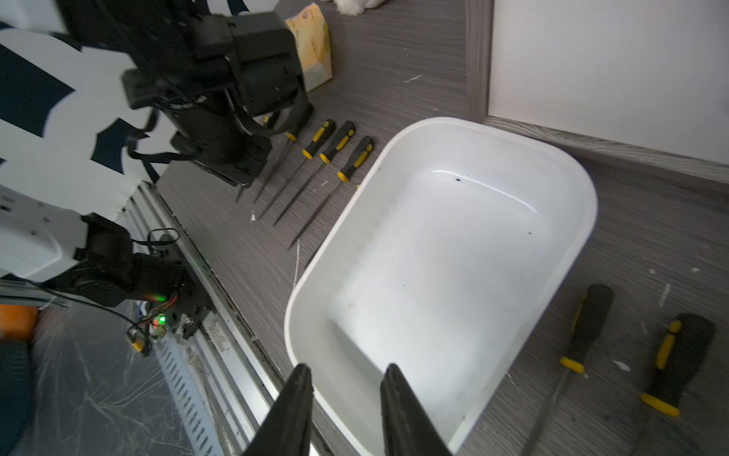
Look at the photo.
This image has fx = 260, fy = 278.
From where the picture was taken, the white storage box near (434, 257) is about 25.0 centimetres away.
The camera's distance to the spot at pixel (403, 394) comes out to 7.4 centimetres.
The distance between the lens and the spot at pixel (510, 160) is 20.5 centimetres.
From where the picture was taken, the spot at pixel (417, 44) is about 35.3 centimetres away.
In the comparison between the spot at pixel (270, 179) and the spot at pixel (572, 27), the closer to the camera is the spot at pixel (572, 27).
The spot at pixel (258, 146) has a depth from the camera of 31.6 centimetres.
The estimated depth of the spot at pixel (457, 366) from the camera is 21.5 centimetres.
